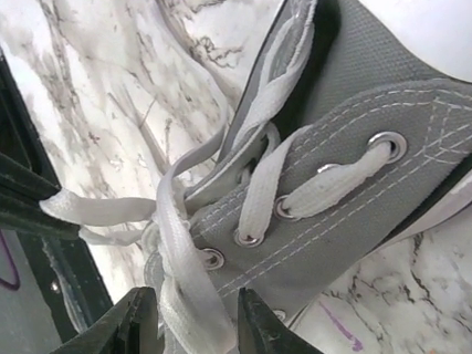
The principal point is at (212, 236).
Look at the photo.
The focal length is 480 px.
Work out the vector from the gripper's fingertips to the shoe, giving x, y, z in cm along the camera axes x right, y up, z backward.
(5.5, 5.7, 3.9)
Express the top metal eyelet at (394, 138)'s location in a fingertip-centered frame whose axes match the camera (x right, y up, z backward). Units: cm.
(5.1, 4.3, 3.0)
